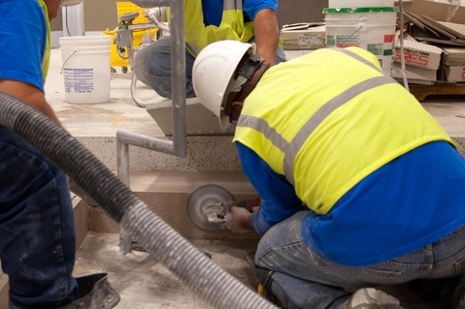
Q: Across, is the concrete grinder bigger than 0.067 m? Reply YES or NO.
A: YES
Q: what depth is the concrete grinder at
Use metres. Just the number.
A: 2.26
